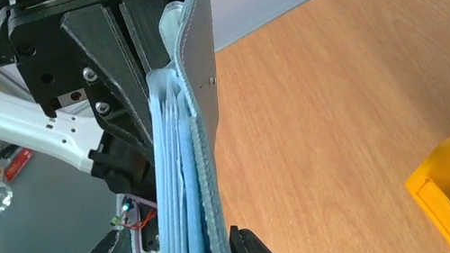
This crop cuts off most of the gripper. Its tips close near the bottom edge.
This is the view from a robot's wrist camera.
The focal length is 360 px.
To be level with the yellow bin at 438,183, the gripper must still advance 22 centimeters.
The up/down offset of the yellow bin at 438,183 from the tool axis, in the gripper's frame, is 13 centimeters down.
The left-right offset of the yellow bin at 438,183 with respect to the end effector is 26 centimeters right.
